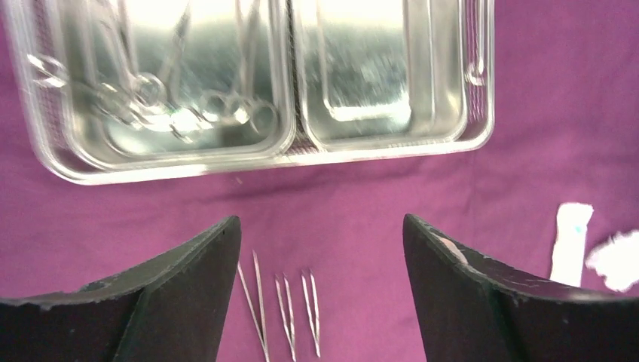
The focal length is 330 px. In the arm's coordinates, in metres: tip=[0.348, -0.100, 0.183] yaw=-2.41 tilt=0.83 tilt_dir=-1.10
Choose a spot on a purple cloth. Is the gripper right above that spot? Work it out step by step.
Purple cloth: pixel (320, 213)
Spot straight below the gripper: (274, 187)
Error right in the picture ≈ 0.045 m
Error up in the picture ≈ -0.029 m
Picture right, in the arm's axes = (cos(yaw), sin(yaw)) = (cos(-2.41), sin(-2.41)) = (-0.744, -0.668)
Picture up, in the arm's axes = (-sin(yaw), cos(yaw)) = (0.668, -0.744)
Move = error right × picture right + error up × picture up = 0.045 × (-0.744, -0.668) + (-0.029) × (0.668, -0.744) = (-0.053, -0.008) m
Goal = tip + move = (0.348, -0.100) + (-0.053, -0.008) = (0.295, -0.108) m
Length of the move = √((-0.053)² + (-0.008)²) = 0.054 m
Lined up (within 0.02 m)? 0.054 ≥ 0.02, so no
